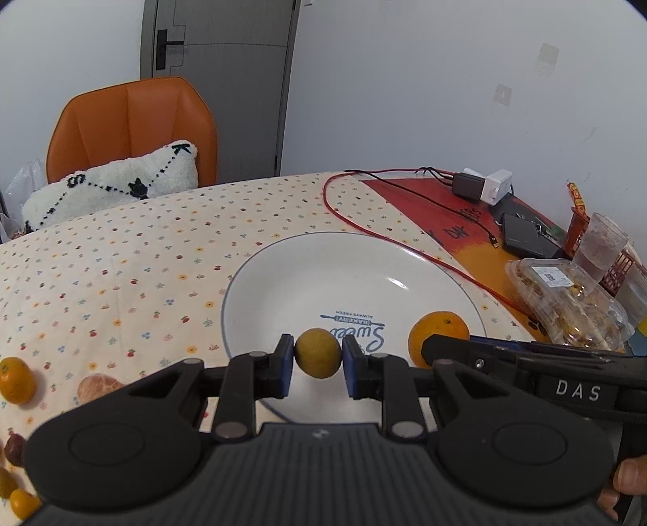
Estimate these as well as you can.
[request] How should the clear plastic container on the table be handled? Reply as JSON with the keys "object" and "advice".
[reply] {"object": "clear plastic container", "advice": "Grip it gently by the sides and keep it level so the thin plastic isn't crushed and the contents don't spill."}
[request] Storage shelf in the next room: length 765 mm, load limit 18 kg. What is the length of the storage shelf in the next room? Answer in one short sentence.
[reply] The storage shelf is 765 mm long.
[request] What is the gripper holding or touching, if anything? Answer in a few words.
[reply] A small round yellowish-brown fruit
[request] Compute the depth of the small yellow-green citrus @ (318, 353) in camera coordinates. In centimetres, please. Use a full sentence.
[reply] The depth at the small yellow-green citrus @ (318, 353) is 13.8cm.
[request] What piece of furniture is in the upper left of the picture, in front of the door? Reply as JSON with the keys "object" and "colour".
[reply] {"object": "chair", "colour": "orange-brown"}
